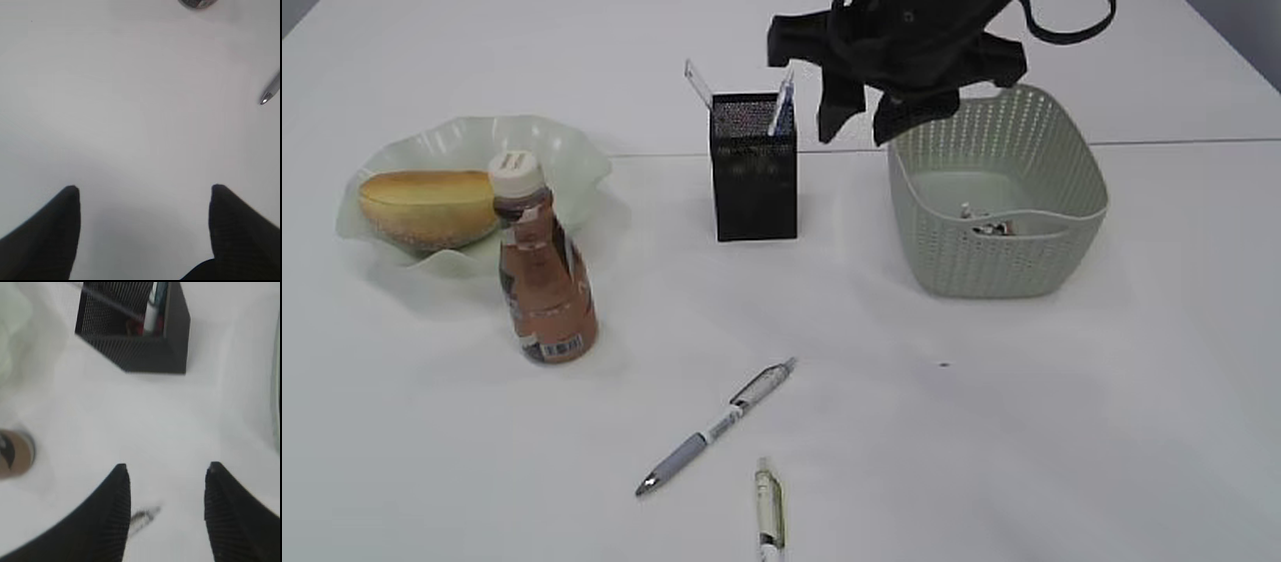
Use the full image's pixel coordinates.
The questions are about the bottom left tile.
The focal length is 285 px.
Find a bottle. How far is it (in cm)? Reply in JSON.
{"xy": [4, 453], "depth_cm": 28.2}
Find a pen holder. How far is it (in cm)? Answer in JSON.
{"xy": [138, 346], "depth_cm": 23.2}
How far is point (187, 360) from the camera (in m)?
0.314
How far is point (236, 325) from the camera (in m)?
0.310
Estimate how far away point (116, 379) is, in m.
0.324
